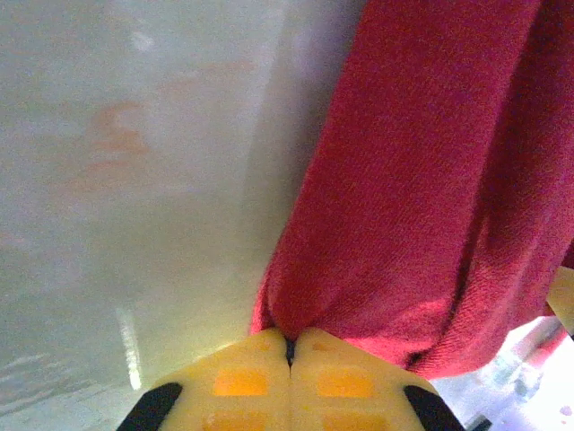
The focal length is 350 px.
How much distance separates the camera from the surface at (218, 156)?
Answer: 6.2 cm.
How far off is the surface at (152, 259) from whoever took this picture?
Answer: 6.4 cm.
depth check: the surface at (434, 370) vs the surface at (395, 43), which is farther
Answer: The surface at (434, 370).
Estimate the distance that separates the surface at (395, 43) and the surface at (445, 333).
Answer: 11.0 cm.
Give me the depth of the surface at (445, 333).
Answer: 13.5 cm.
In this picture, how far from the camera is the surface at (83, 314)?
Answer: 6.1 cm.
